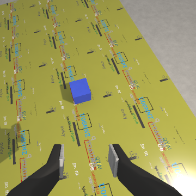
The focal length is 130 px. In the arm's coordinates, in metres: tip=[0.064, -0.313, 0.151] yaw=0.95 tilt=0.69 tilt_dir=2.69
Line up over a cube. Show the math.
Cube: pixel (80, 91)
Going straight down, the gripper lands at: (91, 155)
Error right in the picture ≈ -0.019 m
Error up in the picture ≈ 0.147 m
Picture right, in the arm's axes = (cos(yaw), sin(yaw)) = (cos(0.95), sin(0.95)) = (0.582, 0.813)
Picture up, in the arm's axes = (-sin(yaw), cos(yaw)) = (-0.813, 0.582)
Move = error right · picture right + error up · picture up = -0.019 · (0.582, 0.813) + 0.147 · (-0.813, 0.582) = (-0.131, 0.070) m
Target = tip + move = (0.064, -0.313) + (-0.131, 0.070) = (-0.067, -0.243) m
Length of the move = √((-0.131)² + 0.070²) = 0.149 m
Lined up already (within 0.02 m)? 0.149 ≥ 0.02, so no
